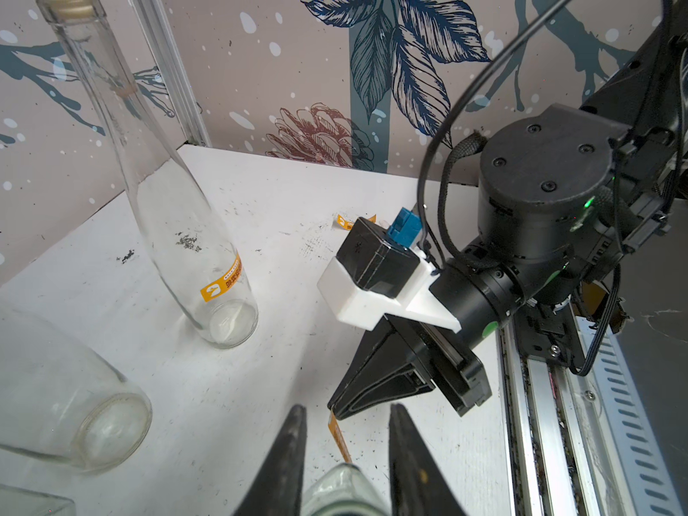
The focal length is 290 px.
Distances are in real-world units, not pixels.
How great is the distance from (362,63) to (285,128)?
238 millimetres

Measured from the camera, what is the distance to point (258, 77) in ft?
2.027

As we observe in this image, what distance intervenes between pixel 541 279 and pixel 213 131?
2.644ft

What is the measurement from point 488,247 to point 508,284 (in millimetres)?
28

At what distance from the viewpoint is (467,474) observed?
28.1 centimetres

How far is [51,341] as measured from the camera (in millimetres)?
199

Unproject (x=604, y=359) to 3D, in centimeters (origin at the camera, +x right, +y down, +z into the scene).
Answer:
(31.3, 11.4, 34.6)

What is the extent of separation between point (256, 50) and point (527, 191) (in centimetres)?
62.8

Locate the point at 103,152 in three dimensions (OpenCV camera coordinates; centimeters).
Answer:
(-48.0, -19.9, 57.9)

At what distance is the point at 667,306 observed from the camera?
388mm

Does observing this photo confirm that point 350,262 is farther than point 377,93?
No

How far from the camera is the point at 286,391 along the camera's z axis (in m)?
0.333

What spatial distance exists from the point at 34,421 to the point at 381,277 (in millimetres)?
263

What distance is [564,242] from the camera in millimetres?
162

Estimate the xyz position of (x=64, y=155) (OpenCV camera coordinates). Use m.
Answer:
(-0.500, -0.171, 0.518)

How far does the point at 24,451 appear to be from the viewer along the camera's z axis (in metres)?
0.216

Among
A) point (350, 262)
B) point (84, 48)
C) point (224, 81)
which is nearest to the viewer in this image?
point (350, 262)

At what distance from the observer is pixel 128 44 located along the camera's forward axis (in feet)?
1.905

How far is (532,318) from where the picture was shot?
1.225ft

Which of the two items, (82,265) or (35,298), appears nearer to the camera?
(35,298)

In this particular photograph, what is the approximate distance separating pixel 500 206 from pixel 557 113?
5.5 centimetres

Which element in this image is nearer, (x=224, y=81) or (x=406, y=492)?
(x=406, y=492)

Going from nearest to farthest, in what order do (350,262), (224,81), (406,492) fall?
1. (406,492)
2. (350,262)
3. (224,81)
